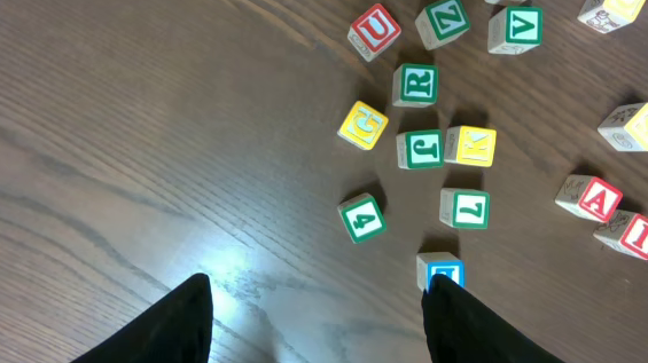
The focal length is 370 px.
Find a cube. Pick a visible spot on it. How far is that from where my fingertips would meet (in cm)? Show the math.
Where the fingertips would meet: at (312, 296), depth ≈ 9.5 cm
Cube: at (632, 236), depth ≈ 30.4 cm
Forward = object depth - fingertip depth = 30.4 - 9.5 = 20.9 cm
Right of the fingertips ≈ 26.2 cm
Down from the fingertips ≈ 2.6 cm
Total distance = sqrt(forward^2 + right^2 + down^2) = sqrt(20.9^2 + 26.2^2 + 2.6^2) = 33.6 cm
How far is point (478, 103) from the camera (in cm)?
32.9
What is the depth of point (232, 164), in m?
0.327
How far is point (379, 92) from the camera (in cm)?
32.8
